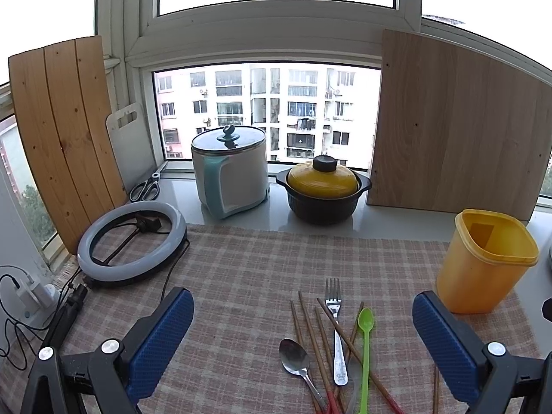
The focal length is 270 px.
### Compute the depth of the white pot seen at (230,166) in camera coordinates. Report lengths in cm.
49.9 centimetres

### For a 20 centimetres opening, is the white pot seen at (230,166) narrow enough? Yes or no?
yes

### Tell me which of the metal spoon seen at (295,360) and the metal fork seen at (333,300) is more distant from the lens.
the metal fork

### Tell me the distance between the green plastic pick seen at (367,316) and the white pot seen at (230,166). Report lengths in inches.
14.3 inches

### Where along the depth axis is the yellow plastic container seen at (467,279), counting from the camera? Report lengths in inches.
12.6 inches

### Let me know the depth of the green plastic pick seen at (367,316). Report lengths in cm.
36.3 centimetres

